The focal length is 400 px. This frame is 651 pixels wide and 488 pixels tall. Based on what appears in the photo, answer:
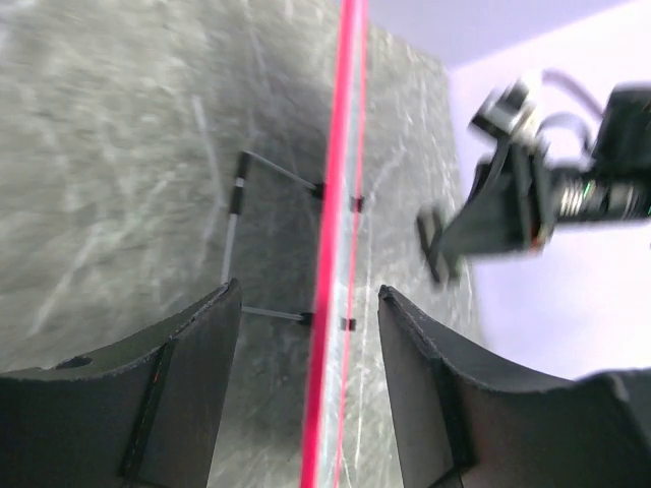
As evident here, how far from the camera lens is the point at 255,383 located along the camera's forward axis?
37.6 centimetres

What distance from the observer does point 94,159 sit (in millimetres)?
283

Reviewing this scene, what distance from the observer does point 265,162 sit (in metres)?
0.411

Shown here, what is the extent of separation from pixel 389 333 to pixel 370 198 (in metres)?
0.448

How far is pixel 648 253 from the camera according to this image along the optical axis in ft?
2.343

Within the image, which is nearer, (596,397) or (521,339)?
(596,397)

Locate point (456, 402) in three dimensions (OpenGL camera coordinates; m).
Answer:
(0.022, -0.025, -0.065)

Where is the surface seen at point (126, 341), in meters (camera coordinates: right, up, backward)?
(-0.046, -0.022, -0.091)

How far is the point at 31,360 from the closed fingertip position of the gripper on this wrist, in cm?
20.6

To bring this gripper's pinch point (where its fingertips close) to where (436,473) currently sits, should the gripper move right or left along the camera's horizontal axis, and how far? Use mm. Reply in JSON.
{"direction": "right", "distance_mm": 28}

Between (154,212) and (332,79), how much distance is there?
1.032 ft

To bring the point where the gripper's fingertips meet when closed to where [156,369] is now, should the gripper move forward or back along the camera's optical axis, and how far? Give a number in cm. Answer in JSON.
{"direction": "back", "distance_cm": 7.2}

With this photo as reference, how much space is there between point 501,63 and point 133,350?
92.9cm

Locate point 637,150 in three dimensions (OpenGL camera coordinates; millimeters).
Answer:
(253, 77, -318)

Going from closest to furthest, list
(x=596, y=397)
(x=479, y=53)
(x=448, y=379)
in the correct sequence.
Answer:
1. (x=596, y=397)
2. (x=448, y=379)
3. (x=479, y=53)

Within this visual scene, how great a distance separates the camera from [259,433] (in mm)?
375

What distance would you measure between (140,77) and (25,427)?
12.92 inches

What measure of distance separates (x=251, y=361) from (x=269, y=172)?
190 mm

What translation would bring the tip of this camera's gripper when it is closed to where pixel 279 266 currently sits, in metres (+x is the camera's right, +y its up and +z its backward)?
(-0.041, -0.003, -0.266)

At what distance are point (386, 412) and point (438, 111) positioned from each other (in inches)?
22.60

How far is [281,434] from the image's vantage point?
0.395 meters

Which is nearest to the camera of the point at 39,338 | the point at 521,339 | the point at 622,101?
the point at 39,338

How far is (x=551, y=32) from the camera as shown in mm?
753

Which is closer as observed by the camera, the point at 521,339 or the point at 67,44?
the point at 67,44

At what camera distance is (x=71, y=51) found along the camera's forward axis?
0.277m

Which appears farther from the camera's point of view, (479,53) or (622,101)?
(479,53)

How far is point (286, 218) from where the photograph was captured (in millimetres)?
430
